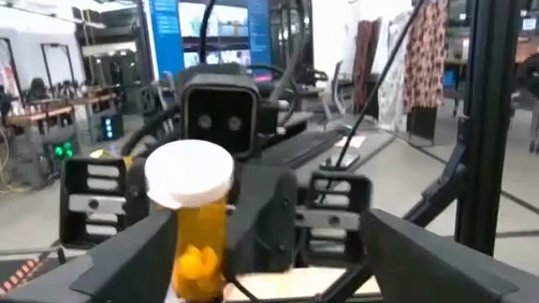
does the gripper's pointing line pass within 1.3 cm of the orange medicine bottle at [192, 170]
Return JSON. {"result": false}
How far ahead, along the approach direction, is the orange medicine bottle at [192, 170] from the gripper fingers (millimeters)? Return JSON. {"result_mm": 18}
